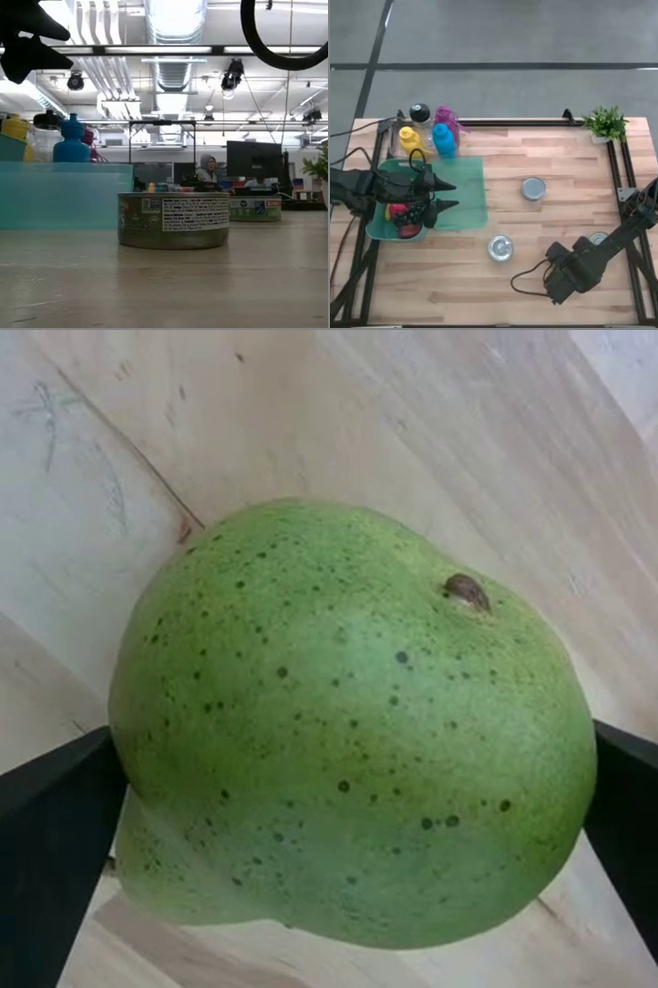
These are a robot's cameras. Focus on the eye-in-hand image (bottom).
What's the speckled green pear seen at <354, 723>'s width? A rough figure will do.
0.08 m.
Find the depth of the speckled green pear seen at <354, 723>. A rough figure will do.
0.08 m.
